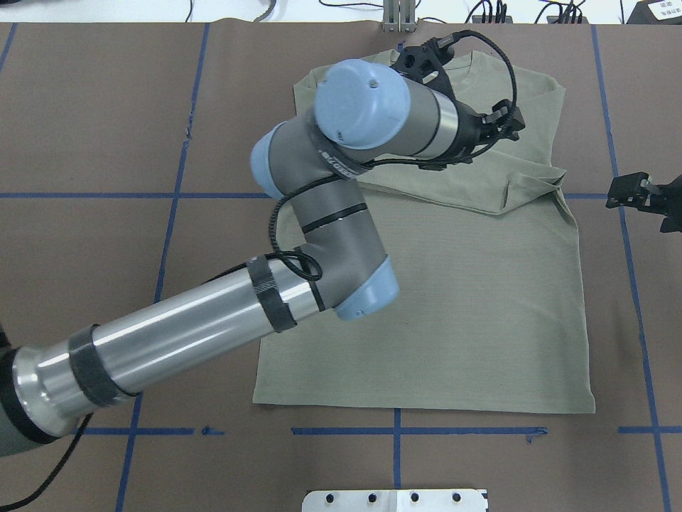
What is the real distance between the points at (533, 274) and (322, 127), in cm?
51.5
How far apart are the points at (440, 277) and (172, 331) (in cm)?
47.0
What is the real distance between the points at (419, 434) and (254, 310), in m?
0.387
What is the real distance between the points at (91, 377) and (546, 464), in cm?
60.5
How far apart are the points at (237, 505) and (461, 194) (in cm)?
61.0
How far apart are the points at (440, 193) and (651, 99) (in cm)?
47.2
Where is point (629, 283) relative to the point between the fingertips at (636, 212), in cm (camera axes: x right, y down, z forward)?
4.2, 10.9, 12.3
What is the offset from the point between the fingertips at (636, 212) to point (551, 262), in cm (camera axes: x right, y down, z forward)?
-8.7, 7.4, 13.2
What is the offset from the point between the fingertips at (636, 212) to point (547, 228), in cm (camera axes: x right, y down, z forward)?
-8.8, 1.4, 15.2
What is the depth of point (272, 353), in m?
0.793
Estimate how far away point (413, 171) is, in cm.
91.3
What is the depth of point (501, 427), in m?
0.761
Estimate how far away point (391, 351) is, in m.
0.796
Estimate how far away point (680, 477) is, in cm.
73.9
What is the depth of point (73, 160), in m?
0.914
